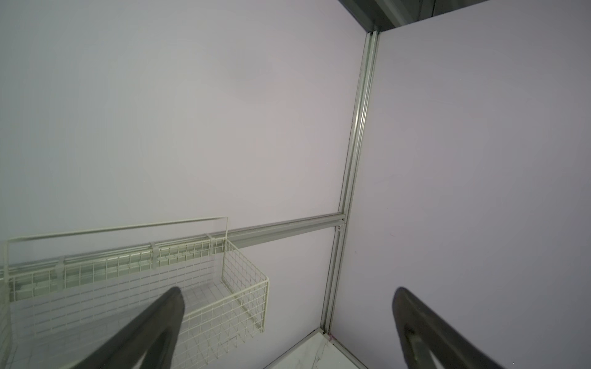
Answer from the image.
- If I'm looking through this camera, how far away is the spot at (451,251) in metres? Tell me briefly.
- Somewhere near 0.514 metres.
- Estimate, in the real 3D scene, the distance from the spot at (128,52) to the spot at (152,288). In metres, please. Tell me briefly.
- Roughly 0.341 metres.
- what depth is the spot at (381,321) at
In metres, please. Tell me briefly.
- Roughly 0.644 metres from the viewpoint.
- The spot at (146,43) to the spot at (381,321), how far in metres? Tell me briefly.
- Roughly 0.839 metres.
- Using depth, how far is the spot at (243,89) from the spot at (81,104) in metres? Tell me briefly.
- Estimated: 0.233 metres.
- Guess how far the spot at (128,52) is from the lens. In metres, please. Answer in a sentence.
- The camera is 0.279 metres from the spot at (128,52).
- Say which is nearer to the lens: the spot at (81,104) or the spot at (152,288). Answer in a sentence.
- The nearer one is the spot at (81,104).
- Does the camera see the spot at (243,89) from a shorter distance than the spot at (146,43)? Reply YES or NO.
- NO.
